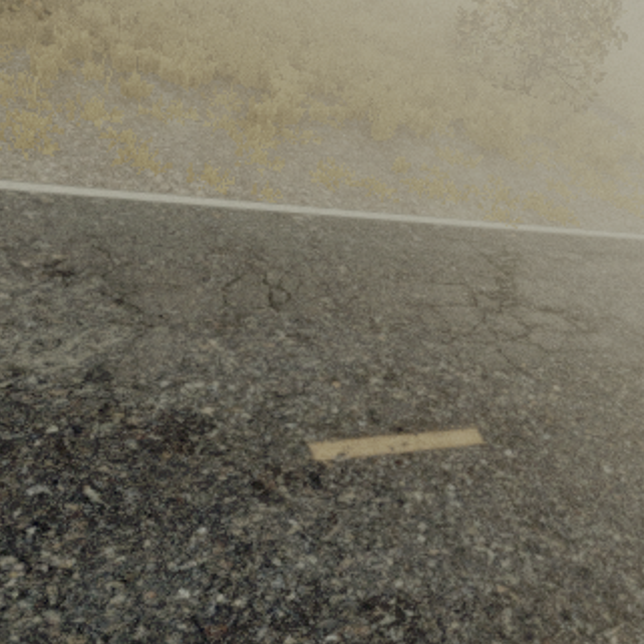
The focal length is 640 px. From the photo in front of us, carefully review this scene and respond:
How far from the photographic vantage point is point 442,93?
12363 millimetres

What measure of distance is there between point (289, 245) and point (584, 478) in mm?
4019

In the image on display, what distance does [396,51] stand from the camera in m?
13.7

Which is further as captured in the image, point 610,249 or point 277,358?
point 610,249

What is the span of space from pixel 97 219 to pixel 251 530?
380 cm

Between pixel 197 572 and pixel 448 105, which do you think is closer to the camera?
pixel 197 572

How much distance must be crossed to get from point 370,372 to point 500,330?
2046 mm

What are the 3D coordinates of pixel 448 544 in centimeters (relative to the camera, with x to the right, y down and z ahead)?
(103, 182, 517)

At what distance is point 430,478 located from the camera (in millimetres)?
5583

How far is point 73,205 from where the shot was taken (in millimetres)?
6867

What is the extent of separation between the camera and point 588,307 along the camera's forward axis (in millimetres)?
8483

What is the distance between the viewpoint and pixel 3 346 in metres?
5.24

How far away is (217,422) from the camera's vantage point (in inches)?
210

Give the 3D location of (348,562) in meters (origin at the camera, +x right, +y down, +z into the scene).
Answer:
(0.20, 1.81, 4.79)

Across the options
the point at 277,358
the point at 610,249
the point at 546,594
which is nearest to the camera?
the point at 546,594

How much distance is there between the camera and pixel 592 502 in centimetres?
598

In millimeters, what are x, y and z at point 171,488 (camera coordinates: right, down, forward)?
(-1112, 1242, 4773)

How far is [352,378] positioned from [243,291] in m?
1.46

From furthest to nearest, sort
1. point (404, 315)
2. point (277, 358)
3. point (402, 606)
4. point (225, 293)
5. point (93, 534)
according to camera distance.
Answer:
point (404, 315) > point (225, 293) > point (277, 358) > point (402, 606) > point (93, 534)

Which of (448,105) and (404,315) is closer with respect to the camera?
(404,315)

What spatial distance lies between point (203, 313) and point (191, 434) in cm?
143

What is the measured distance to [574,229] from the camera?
403 inches

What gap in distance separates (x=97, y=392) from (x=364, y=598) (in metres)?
2.62
